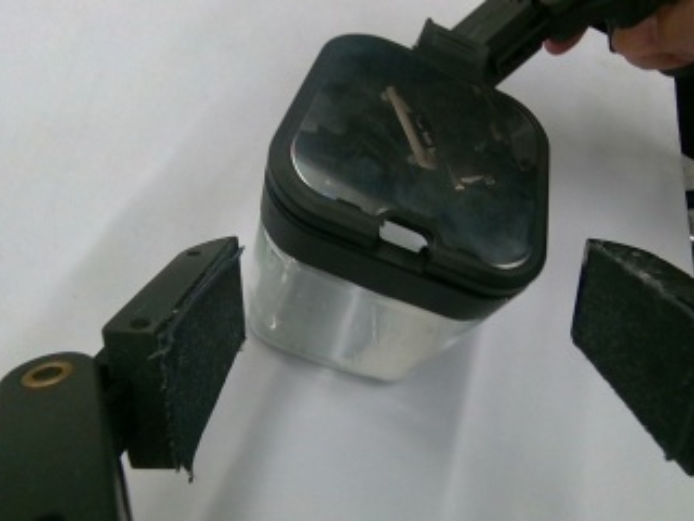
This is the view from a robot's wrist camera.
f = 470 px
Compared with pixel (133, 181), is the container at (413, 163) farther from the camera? No.
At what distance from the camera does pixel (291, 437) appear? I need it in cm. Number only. 16.3
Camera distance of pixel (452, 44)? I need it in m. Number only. 0.147
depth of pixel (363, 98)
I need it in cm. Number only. 12.6
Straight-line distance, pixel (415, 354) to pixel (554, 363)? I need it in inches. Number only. 3.5
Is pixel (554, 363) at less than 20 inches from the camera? Yes.
